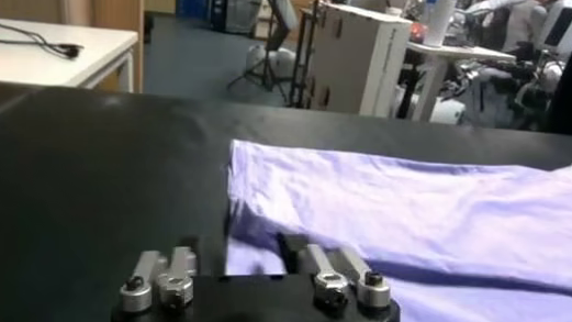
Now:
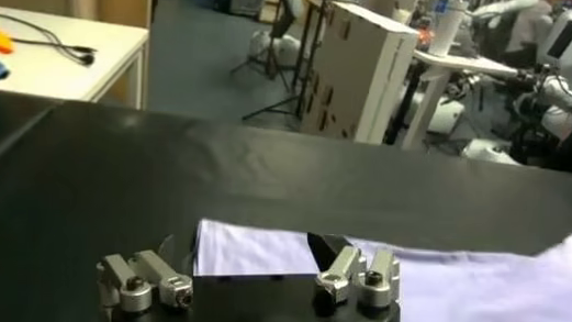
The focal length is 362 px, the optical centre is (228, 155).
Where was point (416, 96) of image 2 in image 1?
[414, 97]
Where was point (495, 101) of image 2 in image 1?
[497, 101]
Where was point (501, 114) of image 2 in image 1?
[504, 114]
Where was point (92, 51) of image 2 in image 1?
[78, 47]
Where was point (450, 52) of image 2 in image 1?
[445, 42]
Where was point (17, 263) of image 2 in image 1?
out of view
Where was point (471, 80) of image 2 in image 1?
[470, 76]
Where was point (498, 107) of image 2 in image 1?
[501, 106]
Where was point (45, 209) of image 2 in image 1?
[11, 176]
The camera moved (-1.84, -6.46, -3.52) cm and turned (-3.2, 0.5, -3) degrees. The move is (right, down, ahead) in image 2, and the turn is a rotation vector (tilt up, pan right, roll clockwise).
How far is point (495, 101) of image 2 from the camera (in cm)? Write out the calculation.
Match in image 1: (497, 101)
Lens distortion: small
With the camera's turn undone = (497, 101) rotated by (3.2, -0.5, 3) degrees = (497, 95)
Shift in y = 95 - 101 = -6 px, too small to triangulate
Depth by eye ~ 379.6 cm
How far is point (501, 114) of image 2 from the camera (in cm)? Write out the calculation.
Match in image 1: (504, 114)
Lens distortion: small
With the camera's turn undone = (504, 114) rotated by (3.2, -0.5, 3) degrees = (503, 108)
Shift in y = 108 - 114 = -6 px, too small to triangulate
Depth by eye ~ 344.0 cm
